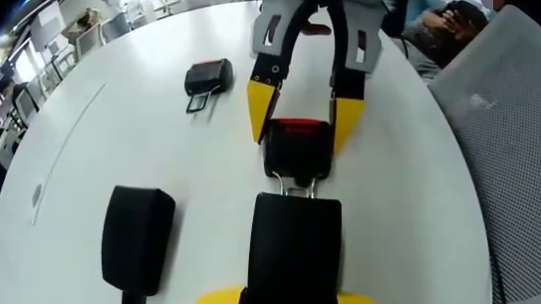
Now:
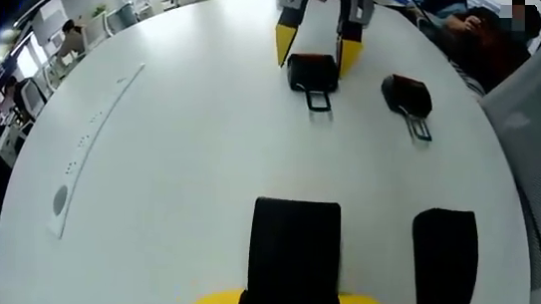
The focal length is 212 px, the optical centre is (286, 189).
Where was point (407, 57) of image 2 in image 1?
hidden
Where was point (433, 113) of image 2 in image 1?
hidden
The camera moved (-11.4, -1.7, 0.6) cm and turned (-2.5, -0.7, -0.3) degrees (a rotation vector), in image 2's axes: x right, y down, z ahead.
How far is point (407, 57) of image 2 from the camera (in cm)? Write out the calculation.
In image 1: hidden, so can't triangulate
Estimated depth ≈ 25.1 cm
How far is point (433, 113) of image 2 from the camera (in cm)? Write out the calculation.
In image 1: hidden, so can't triangulate
Estimated depth ≈ 19.7 cm
